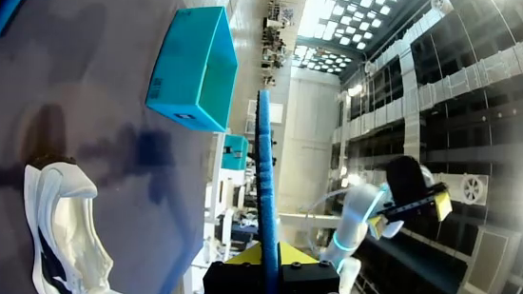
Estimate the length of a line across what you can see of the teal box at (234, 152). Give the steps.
Actual span: about 28.1 cm
Edge pixels: (233, 169), (237, 135)
Apparent span = sqrt((237 - 233)^2 + (169 - 135)^2) = 34 px
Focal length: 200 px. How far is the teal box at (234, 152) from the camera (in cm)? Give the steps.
Distance = focal length * actual span / apparent span = 200 * 28.1 / 34 = 165.3 cm
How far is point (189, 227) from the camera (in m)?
0.827
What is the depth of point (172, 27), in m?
0.389
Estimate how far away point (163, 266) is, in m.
0.543
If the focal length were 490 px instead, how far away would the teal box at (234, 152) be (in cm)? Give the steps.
Distance = focal length * actual span / apparent span = 490 * 28.1 / 34 = 405.0 cm
